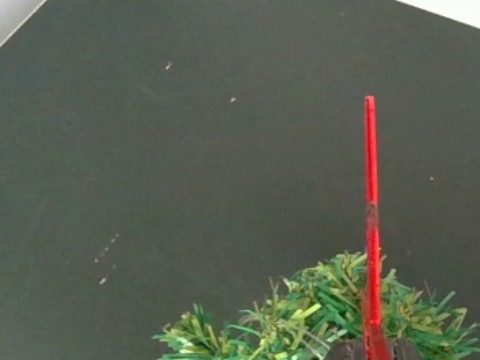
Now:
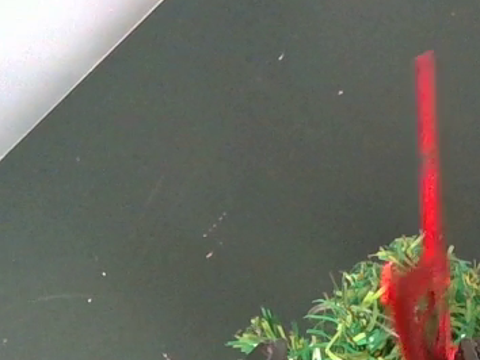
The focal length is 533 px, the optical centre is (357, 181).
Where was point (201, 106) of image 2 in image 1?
[84, 122]
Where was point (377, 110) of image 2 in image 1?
[271, 115]
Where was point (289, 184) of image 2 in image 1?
[184, 198]
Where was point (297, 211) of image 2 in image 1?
[195, 226]
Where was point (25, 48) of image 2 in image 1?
out of view
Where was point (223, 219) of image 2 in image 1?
[115, 242]
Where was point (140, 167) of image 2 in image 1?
[18, 193]
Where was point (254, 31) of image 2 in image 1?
[137, 40]
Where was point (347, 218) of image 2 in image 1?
[247, 228]
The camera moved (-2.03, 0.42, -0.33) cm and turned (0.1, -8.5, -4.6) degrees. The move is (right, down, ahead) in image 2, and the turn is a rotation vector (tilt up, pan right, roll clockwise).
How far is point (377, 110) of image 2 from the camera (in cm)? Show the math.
In image 1: (271, 115)
Lens distortion: small
With the camera's turn undone = (271, 115) rotated by (-0.1, 8.5, 4.6) degrees = (356, 113)
Parallax in x = 356 − 377 = -21 px
Pixels from centre = 356 − 357 = -1 px
Depth = (focal length × move right − pixels from centre × move ahead) ÷ parallax = (533 × (-2.03) − (-1) × (-0.33)) ÷ (-21) = (-1081.99 − 0.33) ÷ (-21) = -1082.32 ÷ (-21) = 51.5 cm
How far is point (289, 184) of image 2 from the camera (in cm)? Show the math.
In image 1: (184, 198)
Lens distortion: small
With the camera's turn undone = (184, 198) rotated by (-0.1, 8.5, 4.6) degrees = (267, 188)
Parallax in x = 267 − 289 = -22 px
Pixels from centre = 267 − 357 = -90 px
Depth = (focal length × move right − pixels from centre × move ahead) ÷ parallax = (533 × (-2.03) − (-90) × (-0.33)) ÷ (-22) = (-1081.99 − 29.7) ÷ (-22) = -1111.69 ÷ (-22) = 50.5 cm
